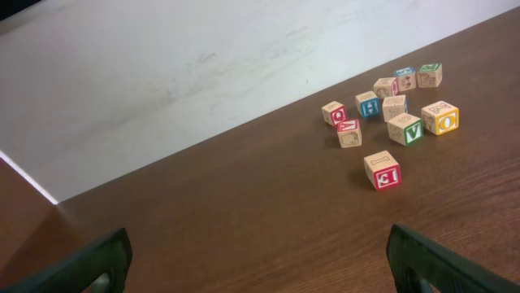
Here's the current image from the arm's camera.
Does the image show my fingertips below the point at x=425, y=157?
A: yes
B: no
A

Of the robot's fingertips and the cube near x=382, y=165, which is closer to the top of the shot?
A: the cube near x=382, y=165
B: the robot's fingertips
A

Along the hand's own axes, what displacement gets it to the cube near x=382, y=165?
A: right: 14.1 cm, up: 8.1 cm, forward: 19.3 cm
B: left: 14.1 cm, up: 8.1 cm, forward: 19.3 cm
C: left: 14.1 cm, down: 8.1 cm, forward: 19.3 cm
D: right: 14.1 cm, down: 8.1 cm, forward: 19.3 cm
D

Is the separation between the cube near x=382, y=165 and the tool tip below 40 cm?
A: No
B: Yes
B

